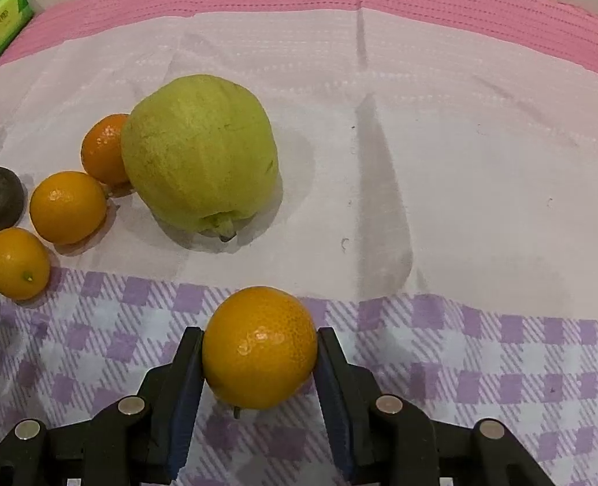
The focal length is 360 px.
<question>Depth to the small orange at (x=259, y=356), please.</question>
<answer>About 3.8 in</answer>
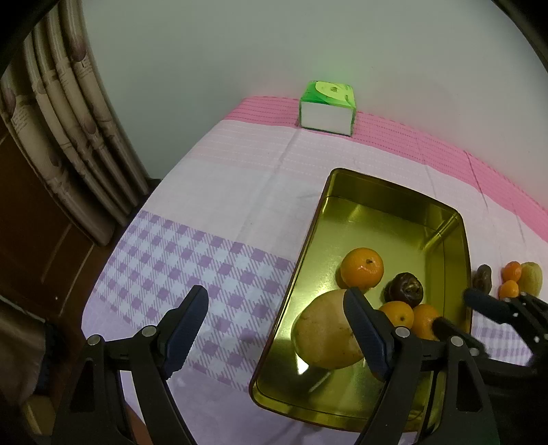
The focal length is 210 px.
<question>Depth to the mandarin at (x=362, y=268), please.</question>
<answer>About 6.7 in</answer>
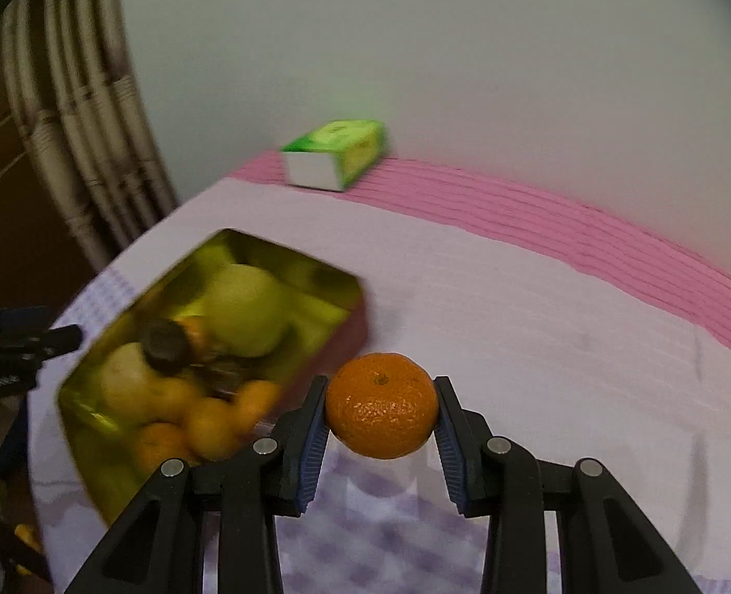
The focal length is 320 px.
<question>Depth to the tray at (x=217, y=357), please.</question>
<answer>About 8.3 in</answer>
